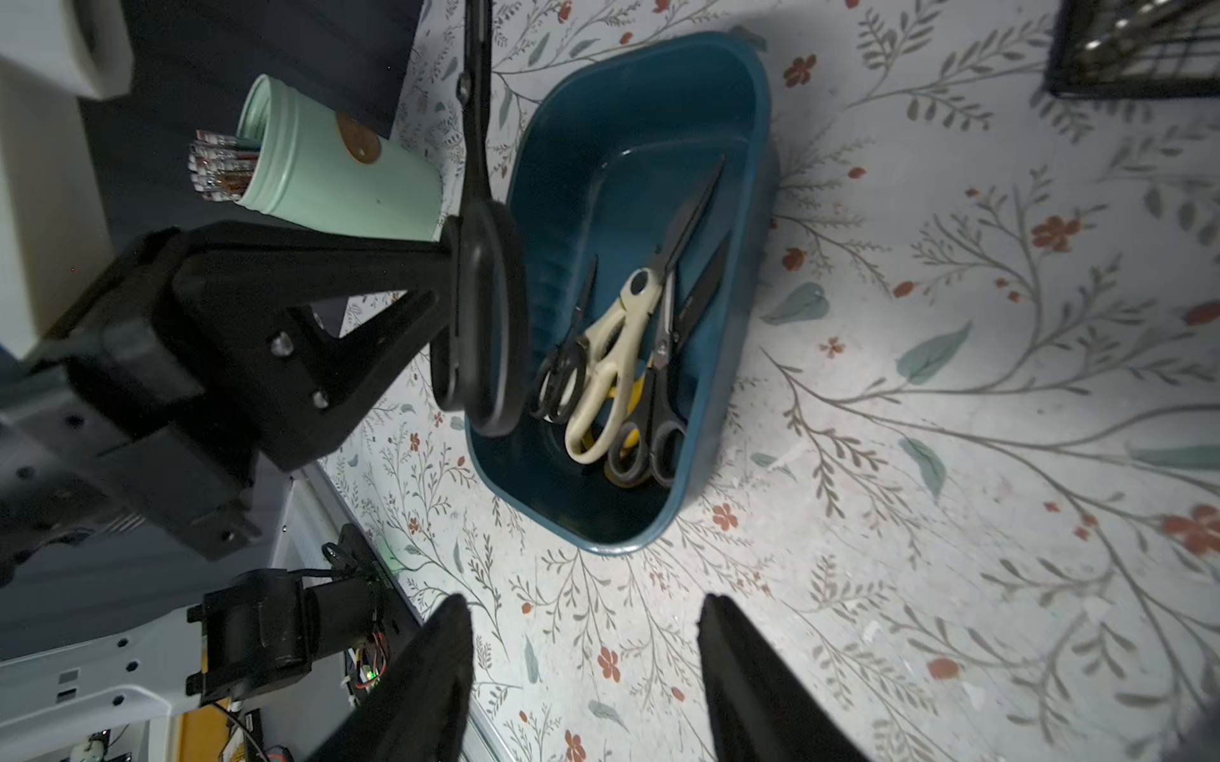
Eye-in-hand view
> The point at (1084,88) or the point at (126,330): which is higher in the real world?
the point at (126,330)
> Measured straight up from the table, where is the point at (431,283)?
0.16 metres
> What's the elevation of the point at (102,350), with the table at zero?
0.24 metres
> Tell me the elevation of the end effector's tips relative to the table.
0.16 metres
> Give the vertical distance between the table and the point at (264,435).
0.20 metres
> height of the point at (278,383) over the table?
0.20 metres
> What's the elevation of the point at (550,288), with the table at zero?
0.02 metres
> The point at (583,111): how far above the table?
0.05 metres
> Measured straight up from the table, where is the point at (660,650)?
0.00 metres
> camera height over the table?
0.24 metres
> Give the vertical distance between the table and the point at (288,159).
0.14 metres
